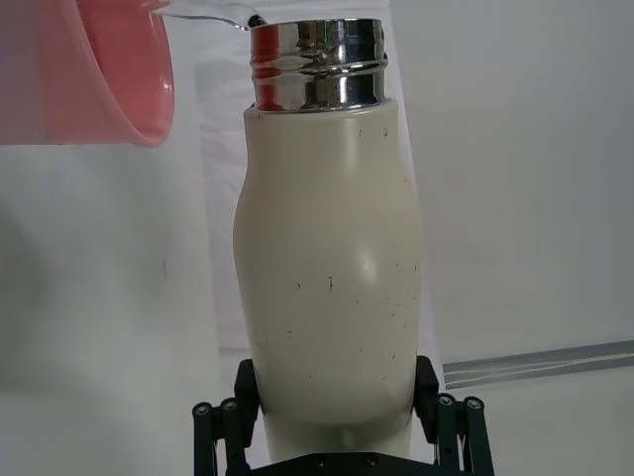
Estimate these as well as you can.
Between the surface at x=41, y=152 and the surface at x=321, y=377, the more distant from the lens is the surface at x=41, y=152.
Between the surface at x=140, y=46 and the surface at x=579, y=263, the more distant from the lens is the surface at x=579, y=263.
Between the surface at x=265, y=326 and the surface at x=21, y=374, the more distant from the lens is the surface at x=21, y=374.
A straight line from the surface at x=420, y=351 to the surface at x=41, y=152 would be 19.9 inches long.
